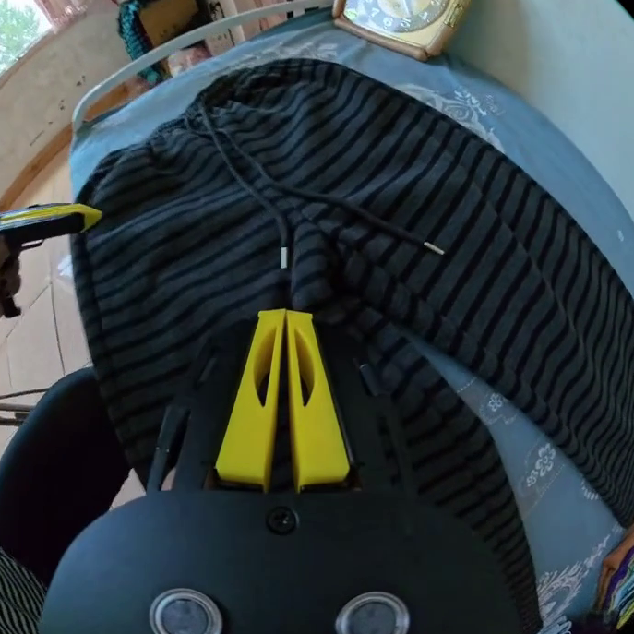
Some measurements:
Ranking the spot at pixel x=65, y=413 and the spot at pixel x=201, y=134 by depth, the farther comes out as the spot at pixel x=201, y=134.
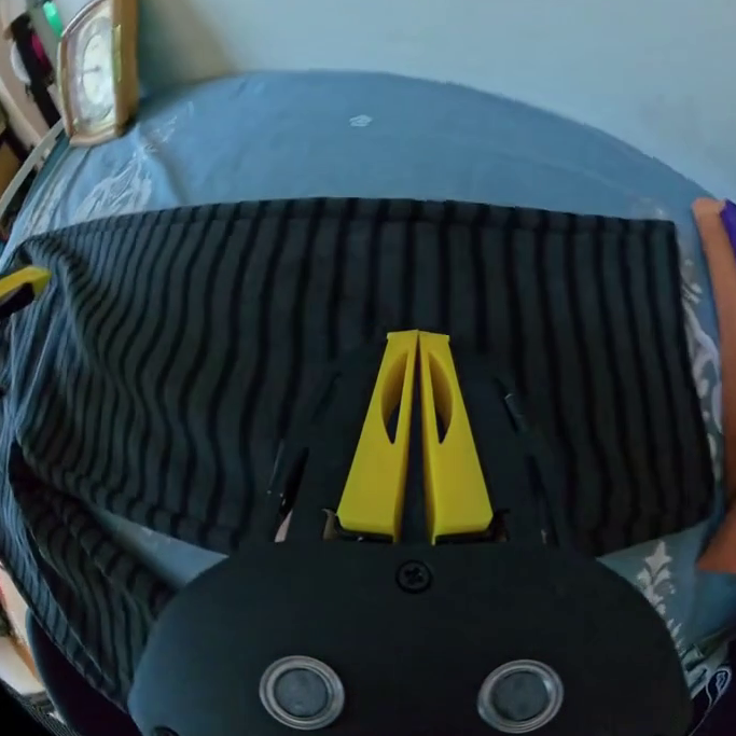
Ranking the spot at pixel x=401, y=92 and the spot at pixel x=220, y=524 by depth, the farther comes out as the spot at pixel x=401, y=92.
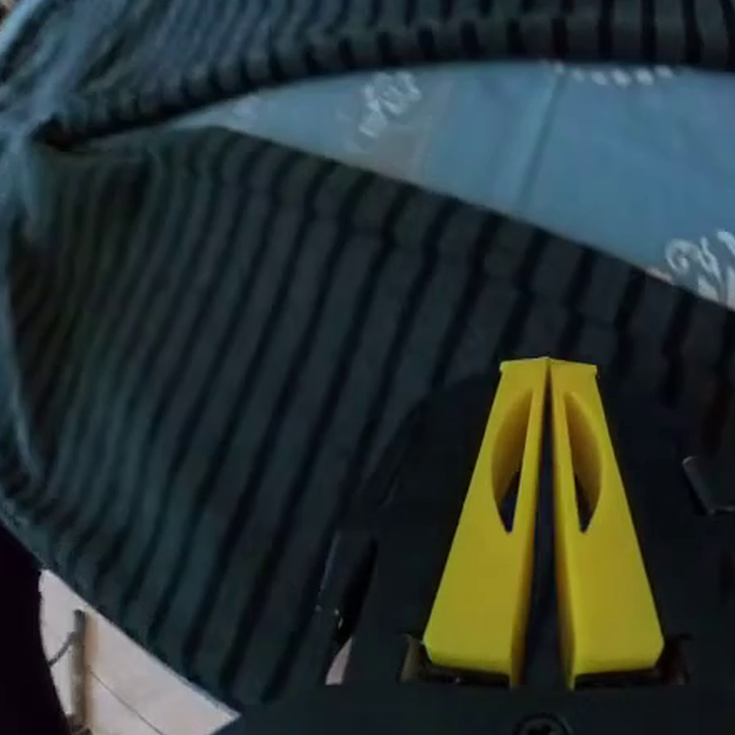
Ranking the spot at pixel x=212, y=620 and the spot at pixel x=579, y=257 by depth, the farther comes out as the spot at pixel x=212, y=620.
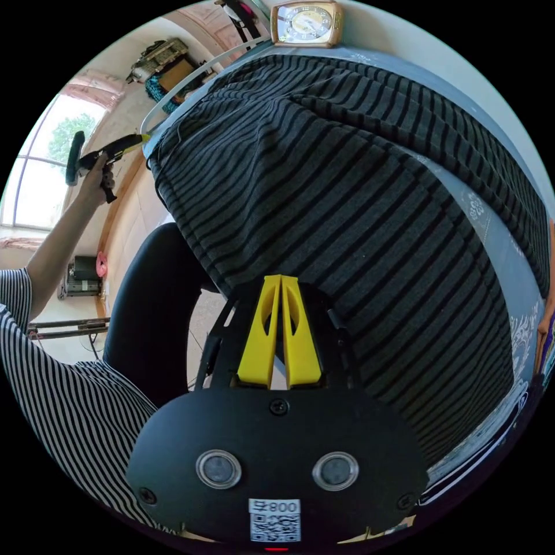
Ranking the spot at pixel x=385, y=229 and the spot at pixel x=229, y=150 by depth, the farther comes out as the spot at pixel x=229, y=150.
